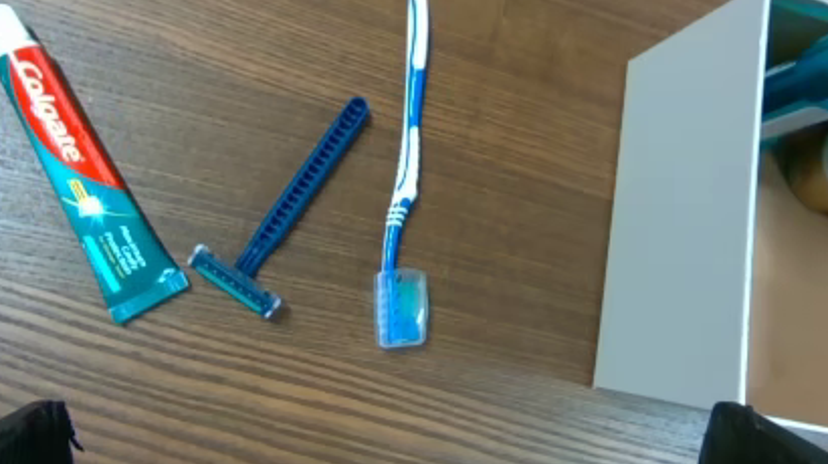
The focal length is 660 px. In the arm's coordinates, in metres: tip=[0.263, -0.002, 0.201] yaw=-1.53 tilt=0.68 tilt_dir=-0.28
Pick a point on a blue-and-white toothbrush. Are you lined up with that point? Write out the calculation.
Blue-and-white toothbrush: at (400, 283)
Where the gripper would land, going straight down: (272, 358)
Offset right in the picture: about 0.060 m
Offset up in the picture: about 0.036 m
Picture right, in the arm's axes = (cos(yaw), sin(yaw)) = (cos(-1.53), sin(-1.53)) = (0.041, -0.999)
Picture up, in the arm's axes = (-sin(yaw), cos(yaw)) = (0.999, 0.041)
Move = offset right * picture right + offset up * picture up = 0.060 * (0.041, -0.999) + 0.036 * (0.999, 0.041) = (0.038, -0.058) m
Goal = tip + move = (0.263, -0.002) + (0.038, -0.058) = (0.301, -0.060) m
Distance to move = sqrt(0.038^2 + (-0.058)^2) = 0.069 m
Lined up (within 0.02 m)? 0.069 >= 0.02, so no
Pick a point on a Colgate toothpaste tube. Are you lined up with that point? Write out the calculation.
Colgate toothpaste tube: at (140, 275)
Where the gripper would land, going straight down: (272, 358)
Offset right in the picture: about -0.059 m
Offset up in the picture: about 0.035 m
Picture right, in the arm's axes = (cos(yaw), sin(yaw)) = (cos(-1.53), sin(-1.53)) = (0.041, -0.999)
Picture up, in the arm's axes = (-sin(yaw), cos(yaw)) = (0.999, 0.041)
Move = offset right * picture right + offset up * picture up = -0.059 * (0.041, -0.999) + 0.035 * (0.999, 0.041) = (0.033, 0.060) m
Goal = tip + move = (0.263, -0.002) + (0.033, 0.060) = (0.296, 0.058) m
Distance to move = sqrt(0.033^2 + 0.060^2) = 0.068 m
Lined up (within 0.02 m)? 0.068 >= 0.02, so no
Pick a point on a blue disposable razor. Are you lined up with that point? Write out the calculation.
Blue disposable razor: at (235, 279)
Where the gripper would land, going straight down: (272, 358)
Offset right in the picture: about -0.018 m
Offset up in the picture: about 0.035 m
Picture right, in the arm's axes = (cos(yaw), sin(yaw)) = (cos(-1.53), sin(-1.53)) = (0.041, -0.999)
Picture up, in the arm's axes = (-sin(yaw), cos(yaw)) = (0.999, 0.041)
Move = offset right * picture right + offset up * picture up = -0.018 * (0.041, -0.999) + 0.035 * (0.999, 0.041) = (0.034, 0.019) m
Goal = tip + move = (0.263, -0.002) + (0.034, 0.019) = (0.297, 0.017) m
Distance to move = sqrt(0.034^2 + 0.019^2) = 0.039 m
Lined up (within 0.02 m)? 0.039 >= 0.02, so no
